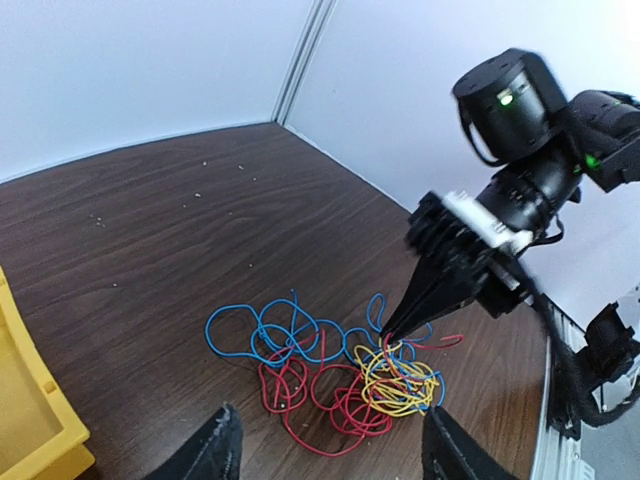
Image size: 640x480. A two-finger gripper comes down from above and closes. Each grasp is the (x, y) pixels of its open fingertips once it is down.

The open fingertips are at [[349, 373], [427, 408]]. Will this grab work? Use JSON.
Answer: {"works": true}

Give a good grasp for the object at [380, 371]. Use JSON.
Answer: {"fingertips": [[351, 363], [421, 421]]}

